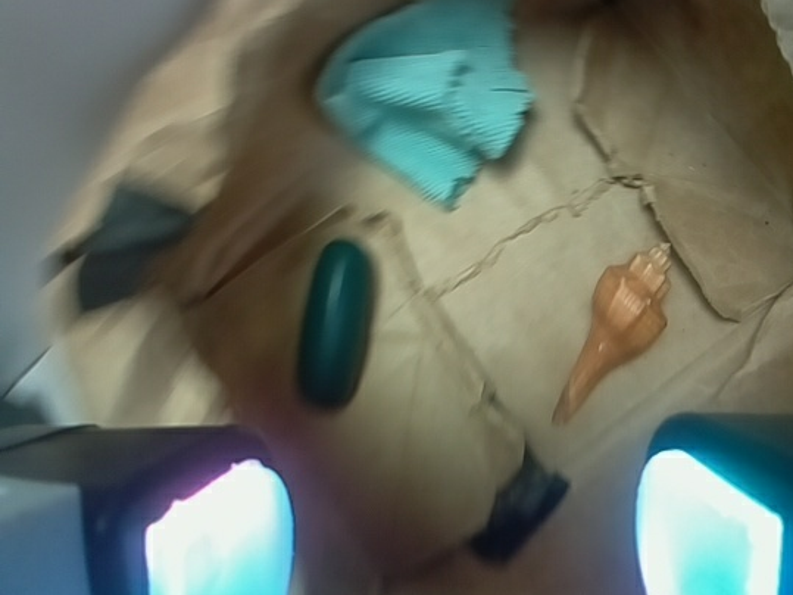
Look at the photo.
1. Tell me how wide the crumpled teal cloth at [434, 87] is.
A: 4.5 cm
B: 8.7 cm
B
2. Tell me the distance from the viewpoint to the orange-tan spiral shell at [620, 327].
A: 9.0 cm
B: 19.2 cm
B
